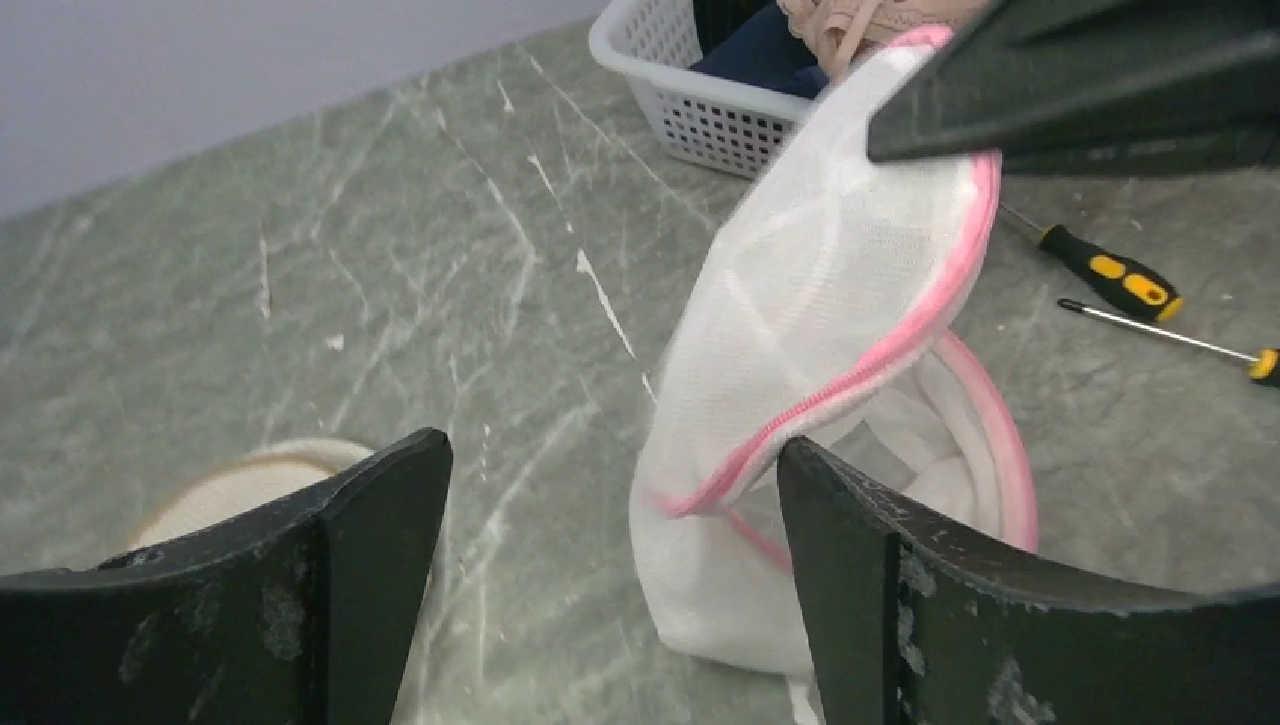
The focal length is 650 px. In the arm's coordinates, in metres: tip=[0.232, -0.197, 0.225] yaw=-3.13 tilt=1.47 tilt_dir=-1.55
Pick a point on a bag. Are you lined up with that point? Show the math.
Bag: at (815, 354)
Spot straight below the gripper: (657, 634)
Offset right in the image ≈ 0.051 m
Offset up in the image ≈ 0.028 m
Image right, in the arm's axes = (cos(yaw), sin(yaw)) = (cos(-3.13), sin(-3.13)) = (-1.000, -0.012)
Image up, in the arm's axes = (-sin(yaw), cos(yaw)) = (0.012, -1.000)
Move = offset right * image right + offset up * image up = 0.051 * (-1.000, -0.012) + 0.028 * (0.012, -1.000) = (-0.051, -0.029) m
Target = tip + move = (0.232, -0.197) + (-0.051, -0.029) = (0.181, -0.226) m
Length of the move = sqrt((-0.051)^2 + (-0.029)^2) = 0.059 m
Lined up (within 0.02 m)? 0.059 >= 0.02, so no
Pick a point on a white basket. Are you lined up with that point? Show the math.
White basket: at (722, 121)
Spot straight below the gripper: (657, 634)
Offset right in the image ≈ 0.047 m
Offset up in the image ≈ 0.291 m
Image right, in the arm's axes = (cos(yaw), sin(yaw)) = (cos(-3.13), sin(-3.13)) = (-1.000, -0.012)
Image up, in the arm's axes = (-sin(yaw), cos(yaw)) = (0.012, -1.000)
Move = offset right * image right + offset up * image up = 0.047 * (-1.000, -0.012) + 0.291 * (0.012, -1.000) = (-0.044, -0.292) m
Target = tip + move = (0.232, -0.197) + (-0.044, -0.292) = (0.188, -0.489) m
Length of the move = sqrt((-0.044)^2 + (-0.292)^2) = 0.295 m
Lined up (within 0.02 m)? 0.295 >= 0.02, so no
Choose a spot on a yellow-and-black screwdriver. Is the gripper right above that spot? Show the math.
Yellow-and-black screwdriver: at (1126, 283)
Spot straight below the gripper: (657, 634)
Offset right in the image ≈ 0.277 m
Offset up in the image ≈ 0.182 m
Image right, in the arm's axes = (cos(yaw), sin(yaw)) = (cos(-3.13), sin(-3.13)) = (-1.000, -0.012)
Image up, in the arm's axes = (-sin(yaw), cos(yaw)) = (0.012, -1.000)
Move = offset right * image right + offset up * image up = 0.277 * (-1.000, -0.012) + 0.182 * (0.012, -1.000) = (-0.275, -0.185) m
Target = tip + move = (0.232, -0.197) + (-0.275, -0.185) = (-0.043, -0.382) m
Length of the move = sqrt((-0.275)^2 + (-0.185)^2) = 0.331 m
Lined up (within 0.02 m)? 0.331 >= 0.02, so no
